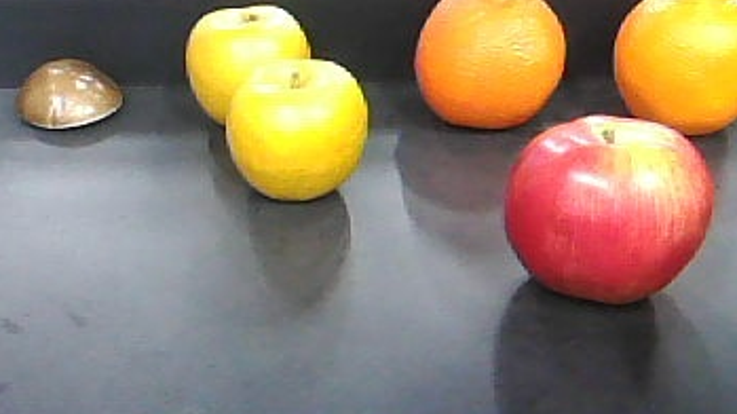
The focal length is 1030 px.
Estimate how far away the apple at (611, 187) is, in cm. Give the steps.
Physical size ≈ 8.9 cm
Edges: (597, 301), (620, 119)
Size in pixels = √((620 - 597)² + (301 - 119)²) = 183 px
Distance = focal length · physical size / size in pixels = 1030 · 8.9 / 183 = 50.1 cm
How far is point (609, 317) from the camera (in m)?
0.520
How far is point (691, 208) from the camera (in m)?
0.481
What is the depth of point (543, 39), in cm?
65.6
